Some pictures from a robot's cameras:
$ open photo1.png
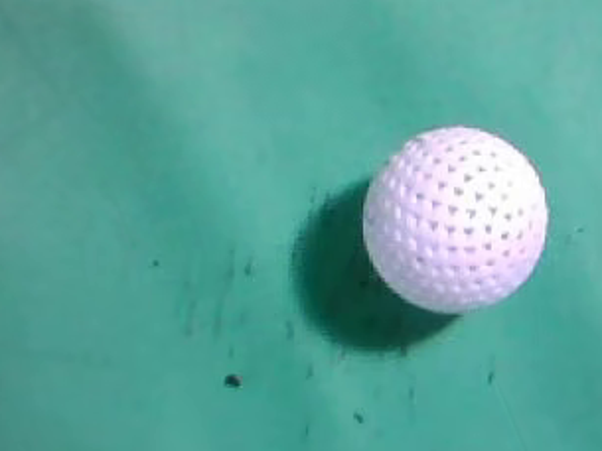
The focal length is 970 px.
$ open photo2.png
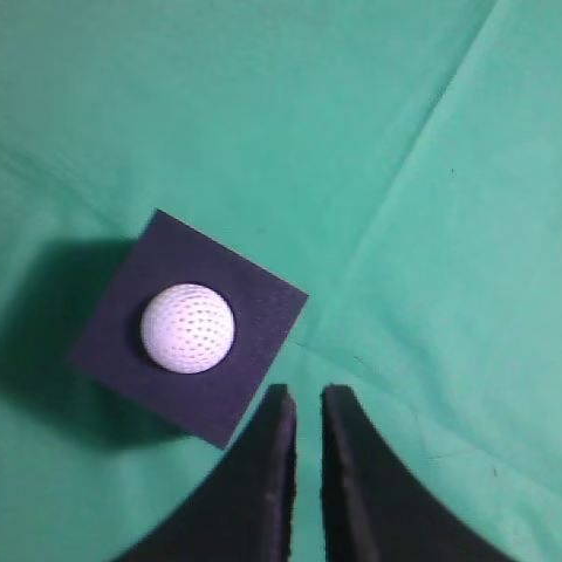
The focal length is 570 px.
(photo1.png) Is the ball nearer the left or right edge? right
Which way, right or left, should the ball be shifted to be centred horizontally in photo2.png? right
